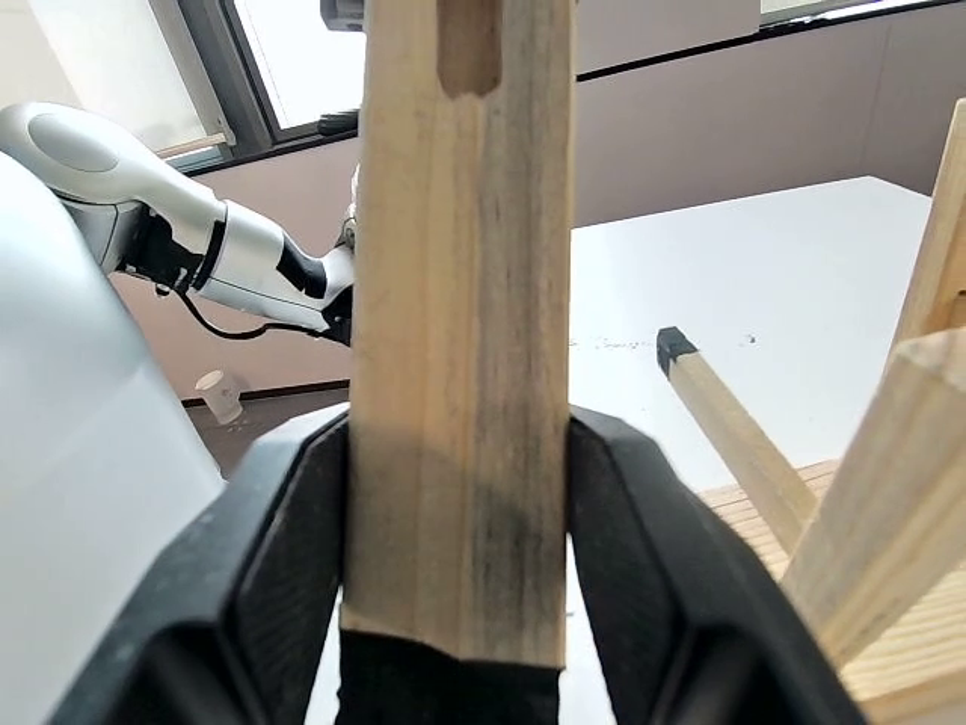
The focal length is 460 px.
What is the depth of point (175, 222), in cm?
32.2
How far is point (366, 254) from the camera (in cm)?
9.3
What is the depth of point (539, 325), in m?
0.088
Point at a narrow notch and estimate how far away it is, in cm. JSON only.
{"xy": [470, 46], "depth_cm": 9.3}
